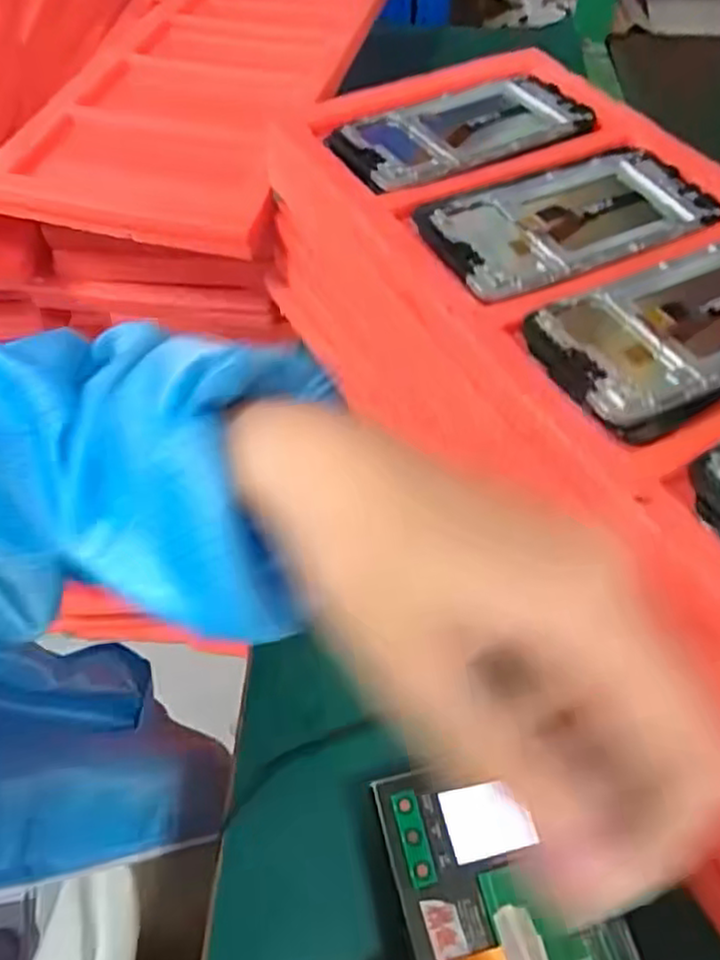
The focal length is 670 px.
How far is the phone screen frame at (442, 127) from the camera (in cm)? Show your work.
Opposite edges: (346, 165), (571, 99)
Physical size ≈ 14.5 cm
Size in the image = √((571 − 346)² + (165 − 99)²) = 234 px
Distance = focal length × physical size ÷ size in the image = 670 × 14.5 ÷ 234 = 41.5 cm
